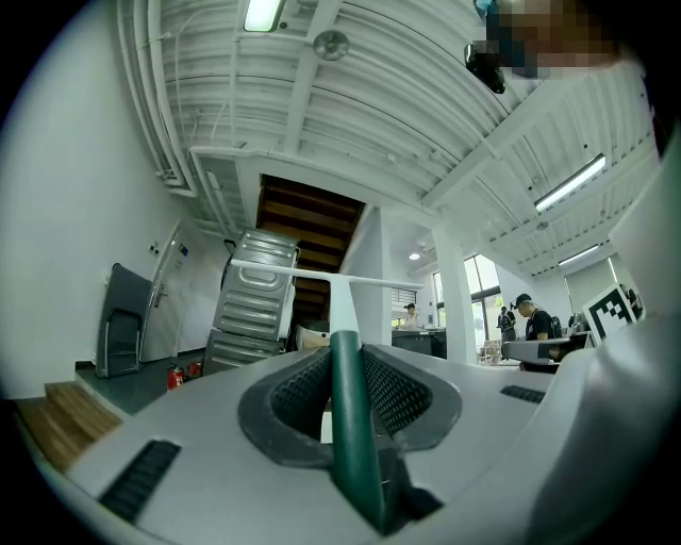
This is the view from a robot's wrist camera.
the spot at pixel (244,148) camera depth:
1200 millimeters
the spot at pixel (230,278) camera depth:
1030 millimeters
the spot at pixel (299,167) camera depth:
1332 millimeters
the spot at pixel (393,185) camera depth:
1675 millimeters
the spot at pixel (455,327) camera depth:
1411 millimeters
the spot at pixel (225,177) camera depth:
1610 millimeters
